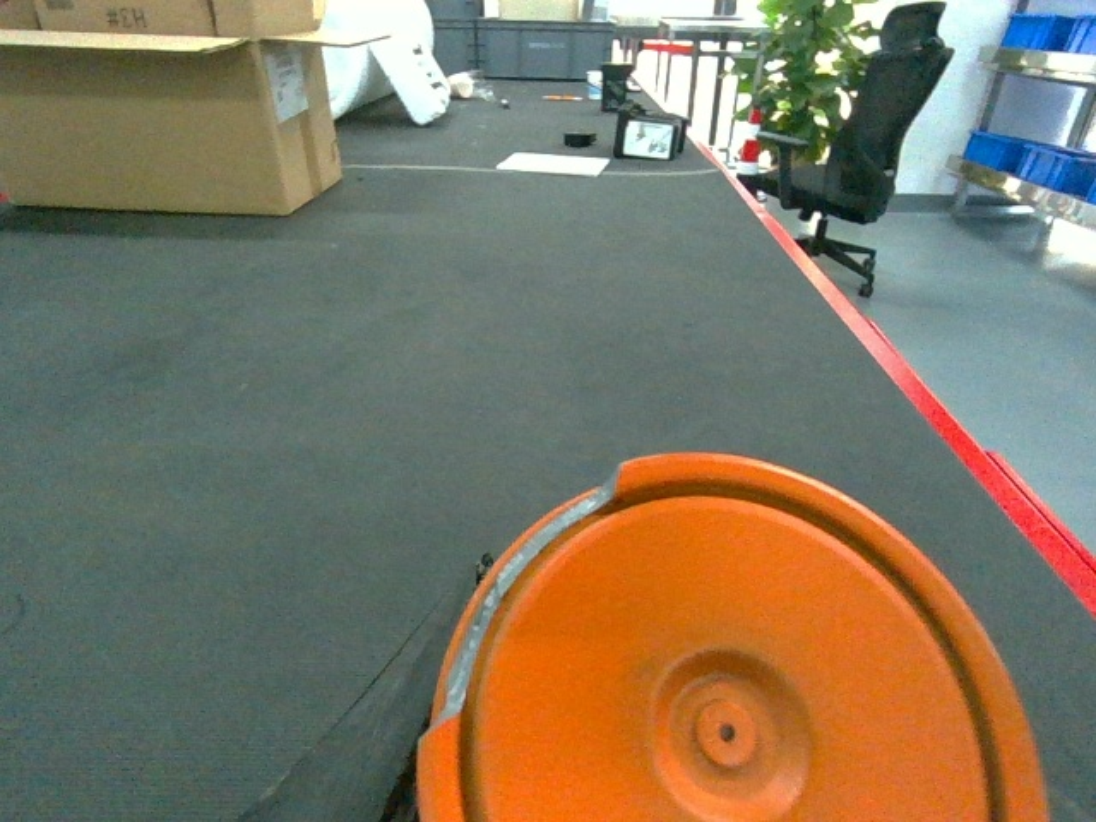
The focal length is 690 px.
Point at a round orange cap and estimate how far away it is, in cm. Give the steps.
Location: (737, 670)
Edges: (451, 637), (988, 637)
Span in the image = 988 − 451 = 537 px
True span ≈ 5.4 cm
Distance = focal length × true span ÷ span in the image = 690 × 5.4 ÷ 537 = 6.9 cm
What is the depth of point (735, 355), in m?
0.722
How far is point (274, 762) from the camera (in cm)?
33.0
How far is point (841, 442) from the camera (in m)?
0.583
